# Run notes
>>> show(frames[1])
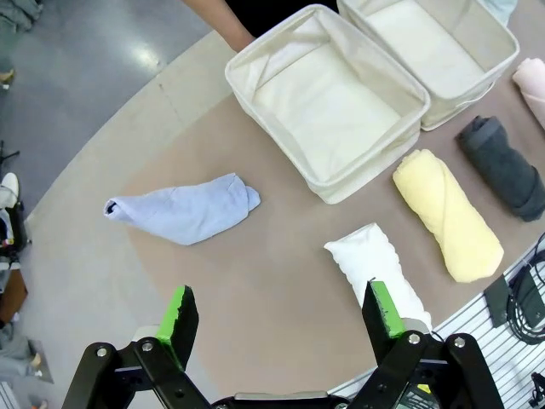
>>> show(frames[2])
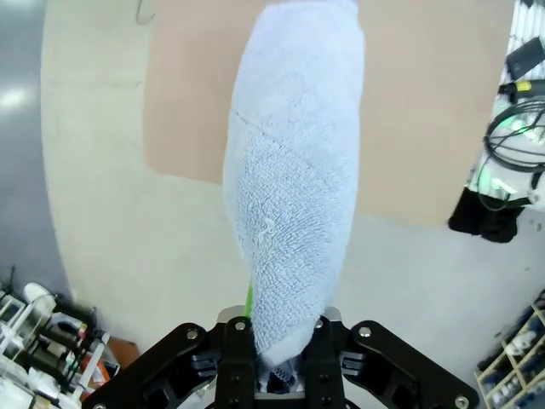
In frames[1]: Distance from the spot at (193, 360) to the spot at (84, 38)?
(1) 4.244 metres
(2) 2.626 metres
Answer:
(2)
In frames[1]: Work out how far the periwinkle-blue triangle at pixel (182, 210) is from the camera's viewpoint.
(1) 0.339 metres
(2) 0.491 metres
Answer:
(2)
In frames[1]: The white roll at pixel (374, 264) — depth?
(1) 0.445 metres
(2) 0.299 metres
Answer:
(1)
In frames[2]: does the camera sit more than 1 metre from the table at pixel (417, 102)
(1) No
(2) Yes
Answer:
(1)
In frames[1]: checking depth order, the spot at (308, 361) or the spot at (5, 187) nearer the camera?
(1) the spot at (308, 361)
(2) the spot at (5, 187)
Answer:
(1)
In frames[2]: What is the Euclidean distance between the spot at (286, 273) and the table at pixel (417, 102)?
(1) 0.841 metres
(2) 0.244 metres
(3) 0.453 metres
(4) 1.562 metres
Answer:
(3)
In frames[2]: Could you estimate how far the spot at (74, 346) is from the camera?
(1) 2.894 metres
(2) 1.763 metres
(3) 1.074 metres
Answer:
(2)
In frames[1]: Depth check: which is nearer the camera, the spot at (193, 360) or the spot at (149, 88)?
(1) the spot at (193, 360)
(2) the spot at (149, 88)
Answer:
(1)
